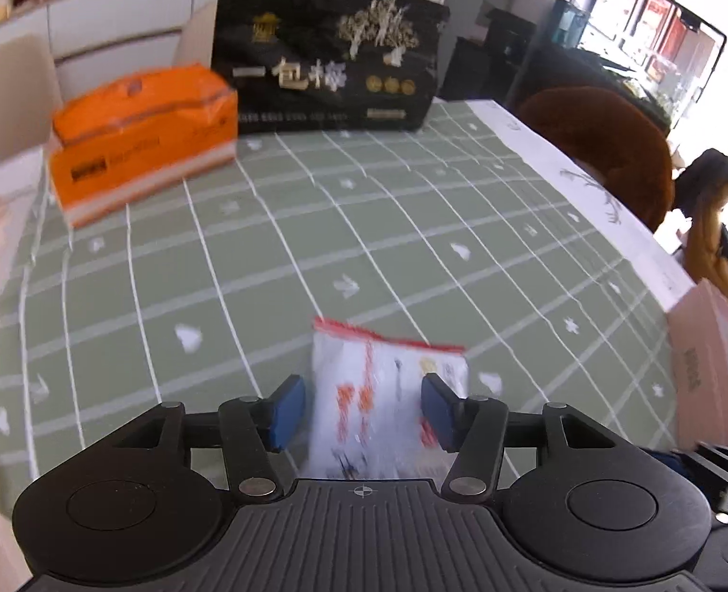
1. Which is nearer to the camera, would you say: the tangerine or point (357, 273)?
No tangerine visible
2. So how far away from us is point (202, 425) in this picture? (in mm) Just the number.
85
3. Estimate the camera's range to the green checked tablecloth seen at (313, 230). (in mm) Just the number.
244
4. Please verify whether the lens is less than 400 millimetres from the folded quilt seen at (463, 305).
No folded quilt in view
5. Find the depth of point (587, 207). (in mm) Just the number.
380
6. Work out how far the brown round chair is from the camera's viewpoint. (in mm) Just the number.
745
